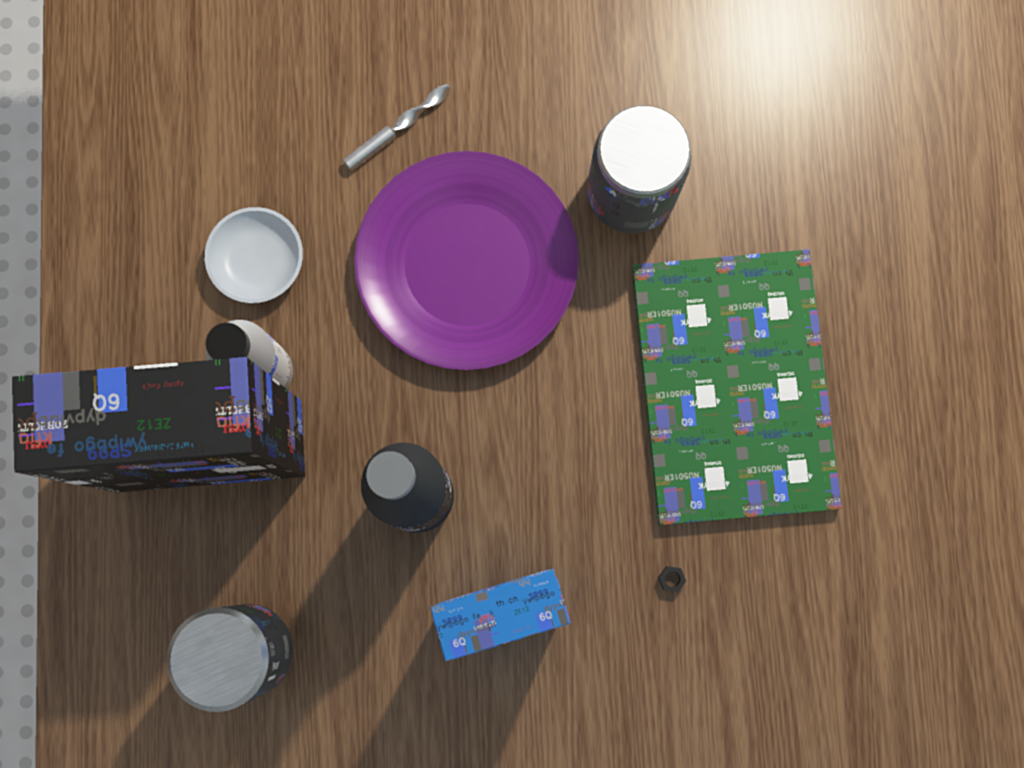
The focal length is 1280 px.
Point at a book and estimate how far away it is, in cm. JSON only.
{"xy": [735, 387], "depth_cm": 104.7}
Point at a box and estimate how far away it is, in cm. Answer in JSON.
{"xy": [499, 614], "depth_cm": 86.1}
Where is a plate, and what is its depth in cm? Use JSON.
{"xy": [466, 260], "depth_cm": 107.3}
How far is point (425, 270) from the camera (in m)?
1.072
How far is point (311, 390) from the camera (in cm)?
106.2
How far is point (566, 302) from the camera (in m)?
1.049
